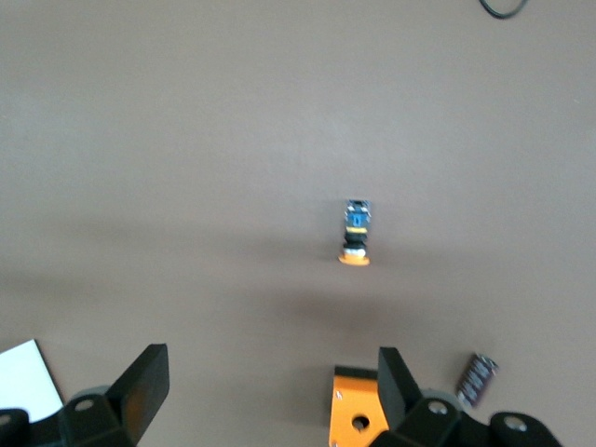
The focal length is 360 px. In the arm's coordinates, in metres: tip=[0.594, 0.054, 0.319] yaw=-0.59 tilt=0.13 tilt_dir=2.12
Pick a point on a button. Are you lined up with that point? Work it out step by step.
Button: at (354, 235)
Going straight down, the gripper lands at: (319, 254)
Offset right in the image ≈ 0.045 m
Offset up in the image ≈ 0.029 m
Image right, in the arm's axes = (cos(yaw), sin(yaw)) = (cos(-0.59), sin(-0.59)) = (0.831, -0.556)
Image up, in the arm's axes = (-sin(yaw), cos(yaw)) = (0.556, 0.831)
Move = offset right × image right + offset up × image up = 0.045 × (0.831, -0.556) + 0.029 × (0.556, 0.831) = (0.054, -0.001) m
New position = tip + move = (0.594, 0.054) + (0.054, -0.001) = (0.648, 0.053) m
Length of the move = √(0.054² + (-0.001)²) = 0.054 m
Lined up (within 0.02 m)? 0.054 ≥ 0.02, so no
